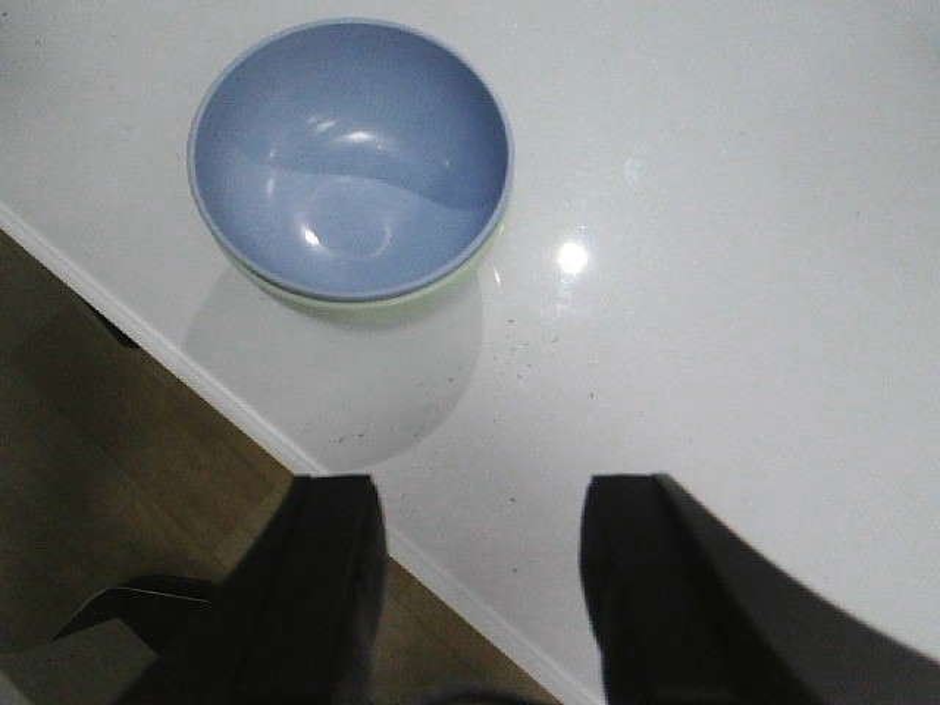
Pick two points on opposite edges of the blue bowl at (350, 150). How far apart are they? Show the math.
Real span ≈ 13.2 cm
Opposite edges: (188, 161), (510, 161)
Span in pixels = 510 - 188 = 322 px
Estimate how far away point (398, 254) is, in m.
0.348
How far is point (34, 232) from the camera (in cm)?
36.9
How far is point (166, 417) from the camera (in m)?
1.204
